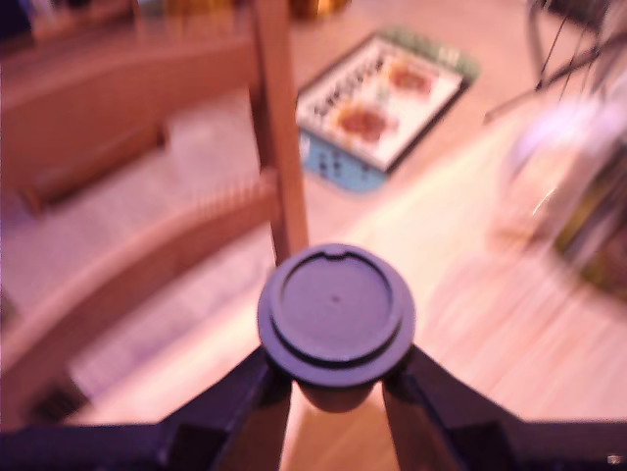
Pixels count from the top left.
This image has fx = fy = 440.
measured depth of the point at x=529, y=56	68 inches
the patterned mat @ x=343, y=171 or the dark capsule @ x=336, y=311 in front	the dark capsule
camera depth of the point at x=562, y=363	7 inches
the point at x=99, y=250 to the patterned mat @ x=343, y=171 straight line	26 inches
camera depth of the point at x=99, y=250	41 inches
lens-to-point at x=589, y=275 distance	8 inches
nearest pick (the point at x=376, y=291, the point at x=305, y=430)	the point at x=376, y=291
